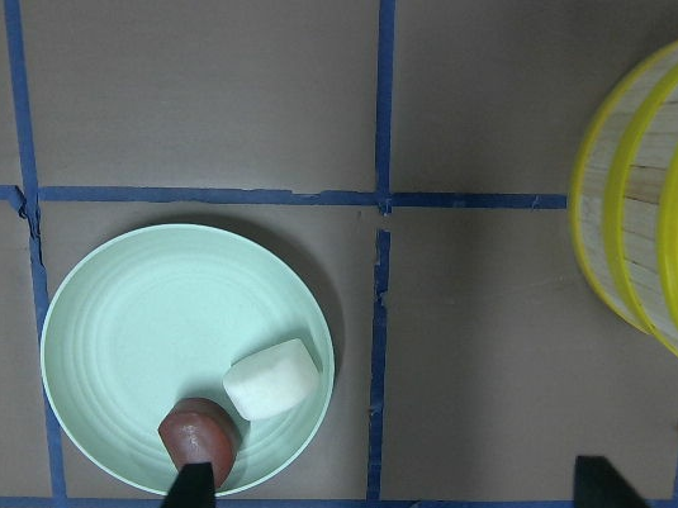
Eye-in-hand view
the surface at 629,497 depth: 0.12 m
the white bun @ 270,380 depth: 0.39 m
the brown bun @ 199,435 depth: 0.39 m
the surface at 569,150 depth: 0.40 m
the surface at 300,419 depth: 0.42 m
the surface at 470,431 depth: 0.44 m
